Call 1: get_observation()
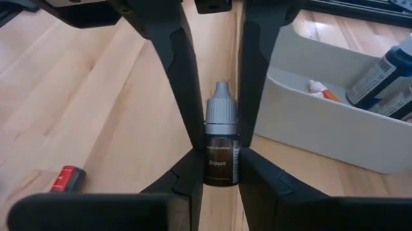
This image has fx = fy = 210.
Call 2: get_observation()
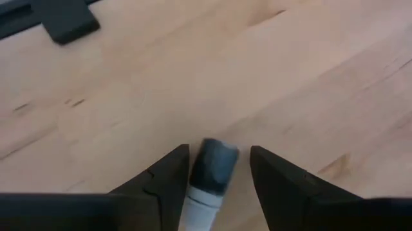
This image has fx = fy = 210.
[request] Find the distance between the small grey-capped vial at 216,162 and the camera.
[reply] Approximately 4 inches.
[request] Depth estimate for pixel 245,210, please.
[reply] Approximately 4 inches.
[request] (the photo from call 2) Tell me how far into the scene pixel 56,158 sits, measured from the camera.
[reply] Approximately 4 inches.
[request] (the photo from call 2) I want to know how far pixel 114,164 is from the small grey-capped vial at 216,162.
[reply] Approximately 2 inches.
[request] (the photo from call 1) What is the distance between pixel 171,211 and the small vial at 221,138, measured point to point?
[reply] Approximately 2 inches.
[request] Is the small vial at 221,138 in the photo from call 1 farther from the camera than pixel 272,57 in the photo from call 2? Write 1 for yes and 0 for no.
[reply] 0
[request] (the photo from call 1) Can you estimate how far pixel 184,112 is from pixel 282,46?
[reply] Approximately 9 inches.
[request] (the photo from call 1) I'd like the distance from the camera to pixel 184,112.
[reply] Approximately 4 inches.
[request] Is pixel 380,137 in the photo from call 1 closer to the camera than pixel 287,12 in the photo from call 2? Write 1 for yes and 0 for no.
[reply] 0
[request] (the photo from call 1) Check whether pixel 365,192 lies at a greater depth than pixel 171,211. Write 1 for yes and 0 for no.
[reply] 1
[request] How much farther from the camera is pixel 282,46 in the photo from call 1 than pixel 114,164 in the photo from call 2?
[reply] 7 inches.
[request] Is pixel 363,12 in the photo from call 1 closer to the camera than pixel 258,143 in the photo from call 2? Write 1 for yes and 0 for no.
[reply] 0
